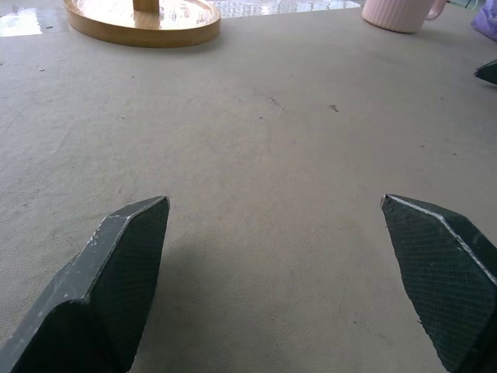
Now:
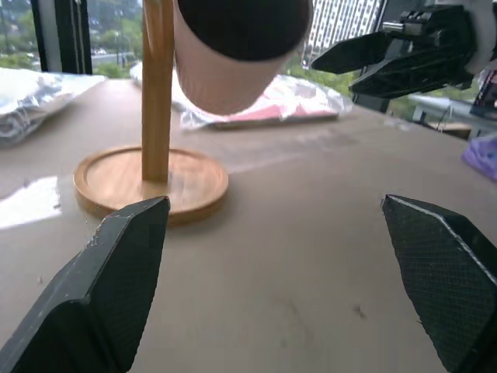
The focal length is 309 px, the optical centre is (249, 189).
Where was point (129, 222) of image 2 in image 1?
on the gripper
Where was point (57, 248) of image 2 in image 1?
[55, 54]
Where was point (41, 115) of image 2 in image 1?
out of view
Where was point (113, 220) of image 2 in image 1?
on the gripper
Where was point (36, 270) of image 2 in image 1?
[37, 66]
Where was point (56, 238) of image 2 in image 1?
[53, 49]
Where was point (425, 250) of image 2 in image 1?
on the gripper
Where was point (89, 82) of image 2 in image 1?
out of view
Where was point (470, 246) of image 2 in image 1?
on the gripper
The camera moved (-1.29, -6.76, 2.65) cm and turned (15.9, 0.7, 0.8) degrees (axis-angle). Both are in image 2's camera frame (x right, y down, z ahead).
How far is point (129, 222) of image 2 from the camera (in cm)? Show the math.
Same point in image 1: it moves with the camera, so can't triangulate
Depth by eye ≈ 7.1 cm
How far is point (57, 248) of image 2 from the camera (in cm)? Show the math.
Same point in image 1: (55, 54)
Lens distortion: small
Without the rotation = (55, 54) rotated by (-15.9, -0.7, -0.8) degrees = (63, 149)
Parallax in y = 149 - 248 = -99 px
Pixels from centre = 149 - 189 = -40 px
Depth = (focal length * move down - pixels from centre * move ahead) / parallax = (309 * (-6.76) - (-40) * 2.65) / (-99) = (-2088.84 - (-106)) / (-99) = -1982.84 / (-99) = 20.0 cm
